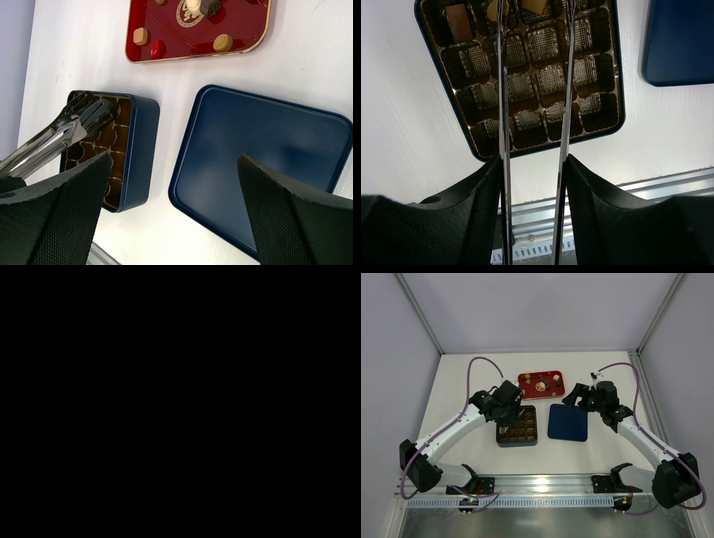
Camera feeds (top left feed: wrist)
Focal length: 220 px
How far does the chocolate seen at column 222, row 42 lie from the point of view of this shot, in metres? Roughly 0.278 m.
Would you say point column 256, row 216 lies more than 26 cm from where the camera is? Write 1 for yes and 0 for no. 0
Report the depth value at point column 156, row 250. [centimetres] Roughly 34.8 cm.
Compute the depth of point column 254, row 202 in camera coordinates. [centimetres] Roughly 11.6 cm.
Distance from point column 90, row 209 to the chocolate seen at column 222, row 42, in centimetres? Roughly 25.0 cm.
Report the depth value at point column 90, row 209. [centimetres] Roughly 11.4 cm.
